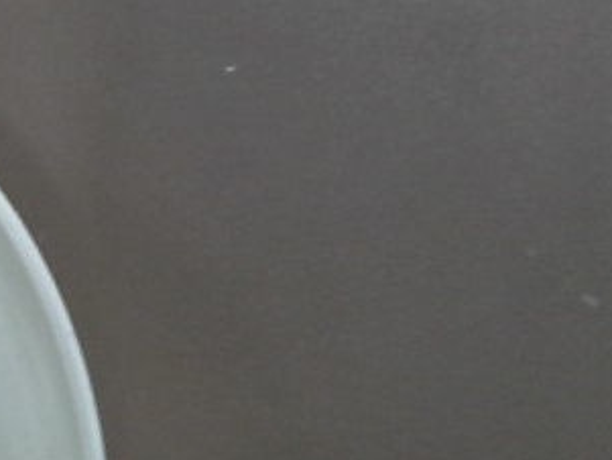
Q1. Distance of the spot at (3, 222) from the lens?
A1. ~7.0 inches.

Q2. Work out how far the spot at (102, 428) is from the camera's viewpoint.
A2. ~7.0 inches.

Q3. What's the camera depth reading for the spot at (554, 363)?
A3. ~6.8 inches.

Q4. Work out how far the spot at (17, 9) is from the spot at (554, 363).
A4. ~5.0 inches.

Q5. Depth estimate for the spot at (387, 161), please.
A5. ~7.1 inches.

